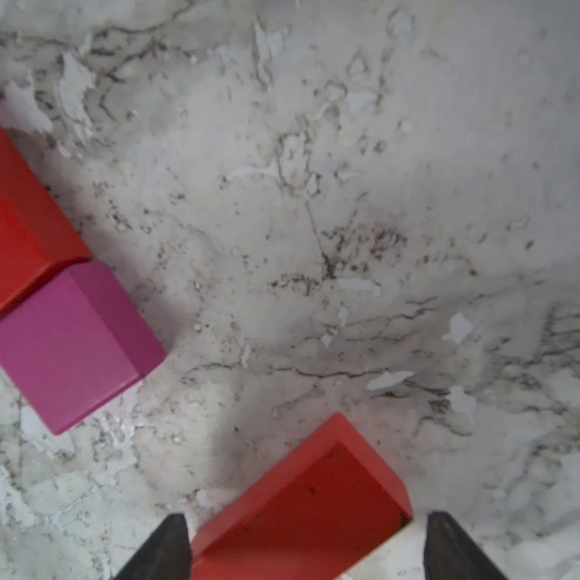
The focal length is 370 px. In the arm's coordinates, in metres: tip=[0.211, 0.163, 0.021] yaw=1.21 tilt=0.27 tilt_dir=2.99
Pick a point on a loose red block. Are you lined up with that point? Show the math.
Loose red block: at (281, 572)
Where the gripper would land: (299, 533)
Gap right in the picture ≈ -0.005 m
Gap up in the picture ≈ -0.012 m
Picture right, in the arm's axes = (cos(yaw), sin(yaw)) = (cos(1.21), sin(1.21)) = (0.353, 0.936)
Picture up, in the arm's axes = (-sin(yaw), cos(yaw)) = (-0.936, 0.353)
Move = gap right × picture right + gap up × picture up = -0.005 × (0.353, 0.936) + (-0.012) × (-0.936, 0.353) = (0.009, -0.009) m
Goal = tip + move = (0.211, 0.163) + (0.009, -0.009) = (0.220, 0.154) m
Length of the move = √(0.009² + (-0.009)²) = 0.013 m
Lined up (within 0.02 m)? 0.013 < 0.02, so yes
